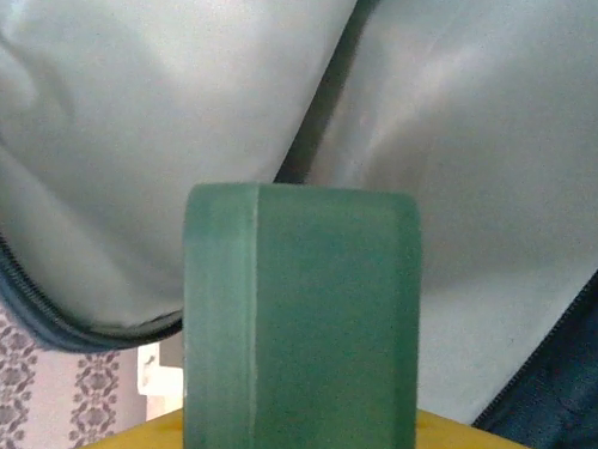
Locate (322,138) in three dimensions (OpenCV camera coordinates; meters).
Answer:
(0.015, -0.056, 0.312)

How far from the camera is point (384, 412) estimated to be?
0.173 feet

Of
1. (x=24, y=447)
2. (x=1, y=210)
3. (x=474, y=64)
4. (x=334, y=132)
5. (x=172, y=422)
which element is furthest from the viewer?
(x=24, y=447)

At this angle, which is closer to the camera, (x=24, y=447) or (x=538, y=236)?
(x=538, y=236)

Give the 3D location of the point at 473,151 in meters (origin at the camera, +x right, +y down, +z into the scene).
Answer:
(0.073, -0.031, 0.201)

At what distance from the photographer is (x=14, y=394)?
0.71 meters

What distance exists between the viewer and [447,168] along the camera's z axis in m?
0.21

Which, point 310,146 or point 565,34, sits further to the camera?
point 310,146

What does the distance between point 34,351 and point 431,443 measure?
855 millimetres

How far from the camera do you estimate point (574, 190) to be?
165 millimetres

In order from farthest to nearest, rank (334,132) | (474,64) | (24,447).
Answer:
(24,447) > (334,132) > (474,64)

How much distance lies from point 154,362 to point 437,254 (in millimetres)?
521

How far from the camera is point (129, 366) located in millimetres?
831

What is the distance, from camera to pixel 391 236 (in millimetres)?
55

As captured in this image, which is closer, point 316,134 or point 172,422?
point 172,422

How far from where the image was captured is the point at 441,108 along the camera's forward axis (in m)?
0.22

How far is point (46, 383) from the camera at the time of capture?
746 millimetres

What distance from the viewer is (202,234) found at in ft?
0.18

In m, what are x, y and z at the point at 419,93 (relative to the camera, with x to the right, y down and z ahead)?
(0.058, -0.063, 0.233)

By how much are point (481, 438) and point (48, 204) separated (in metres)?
0.17

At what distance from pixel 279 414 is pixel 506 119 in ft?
0.57

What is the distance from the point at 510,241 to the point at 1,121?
0.625 feet

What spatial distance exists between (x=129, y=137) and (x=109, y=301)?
7.1cm
